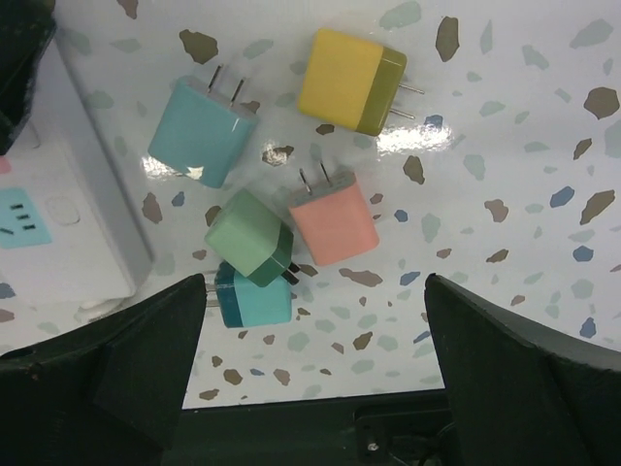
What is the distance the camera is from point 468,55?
0.20 metres

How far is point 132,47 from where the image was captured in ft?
0.64

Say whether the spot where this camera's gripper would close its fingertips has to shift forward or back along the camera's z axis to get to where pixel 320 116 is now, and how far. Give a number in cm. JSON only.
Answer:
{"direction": "forward", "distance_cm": 4.0}

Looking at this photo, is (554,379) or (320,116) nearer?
(554,379)

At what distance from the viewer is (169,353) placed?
0.374ft

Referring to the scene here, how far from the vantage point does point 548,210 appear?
0.806 ft

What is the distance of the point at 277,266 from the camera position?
213 mm

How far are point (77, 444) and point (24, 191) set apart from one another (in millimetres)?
178

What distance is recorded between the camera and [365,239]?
223 millimetres

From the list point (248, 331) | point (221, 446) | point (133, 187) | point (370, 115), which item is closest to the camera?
point (370, 115)

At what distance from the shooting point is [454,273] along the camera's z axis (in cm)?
26.8

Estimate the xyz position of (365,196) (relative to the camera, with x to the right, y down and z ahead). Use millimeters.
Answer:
(29, -26, 238)

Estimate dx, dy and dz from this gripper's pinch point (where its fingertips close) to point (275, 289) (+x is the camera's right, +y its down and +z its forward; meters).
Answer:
(-0.026, 0.014, 0.090)

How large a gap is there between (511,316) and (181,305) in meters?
0.10

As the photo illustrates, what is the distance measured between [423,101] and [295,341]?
0.632 ft

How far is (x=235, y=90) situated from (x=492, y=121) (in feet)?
0.48

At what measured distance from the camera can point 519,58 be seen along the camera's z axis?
0.20 meters

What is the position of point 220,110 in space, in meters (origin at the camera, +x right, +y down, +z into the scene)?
(-0.048, -0.063, 0.187)

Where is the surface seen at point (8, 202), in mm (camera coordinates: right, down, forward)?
(-166, -20, 201)

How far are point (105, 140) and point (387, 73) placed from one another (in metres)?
0.16

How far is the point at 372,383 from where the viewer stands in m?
0.32

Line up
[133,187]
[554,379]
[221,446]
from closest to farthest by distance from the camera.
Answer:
1. [554,379]
2. [133,187]
3. [221,446]

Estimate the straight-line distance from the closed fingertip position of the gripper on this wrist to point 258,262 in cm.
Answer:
6.9

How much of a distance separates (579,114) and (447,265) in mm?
119

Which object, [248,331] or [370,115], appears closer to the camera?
[370,115]

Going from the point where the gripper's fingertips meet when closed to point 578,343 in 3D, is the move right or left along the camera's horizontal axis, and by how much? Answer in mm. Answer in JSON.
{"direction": "right", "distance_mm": 58}

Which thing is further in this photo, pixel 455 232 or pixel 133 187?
pixel 455 232
